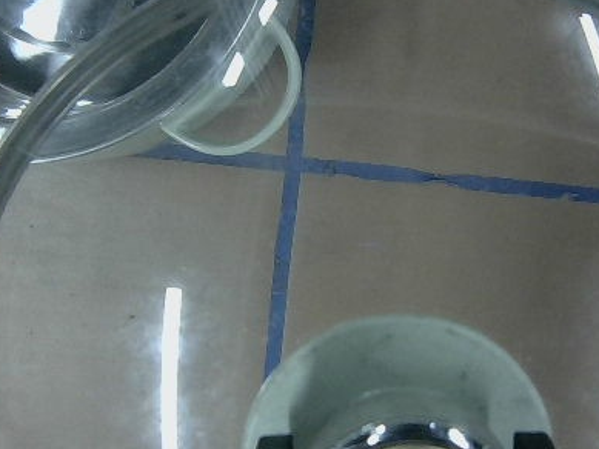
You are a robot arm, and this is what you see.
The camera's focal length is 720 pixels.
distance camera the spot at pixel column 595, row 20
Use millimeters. The spot at pixel column 595, row 20 sits about 185 mm away.
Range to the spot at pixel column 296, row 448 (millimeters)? Somewhere near 151 mm.
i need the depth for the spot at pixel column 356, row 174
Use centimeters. Close to 44.8 cm.
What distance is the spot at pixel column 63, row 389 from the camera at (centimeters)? Its depth is about 47.8 cm.
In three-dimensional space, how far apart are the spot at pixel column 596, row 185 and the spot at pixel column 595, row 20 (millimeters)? approx 283 mm
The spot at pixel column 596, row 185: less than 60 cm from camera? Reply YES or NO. YES
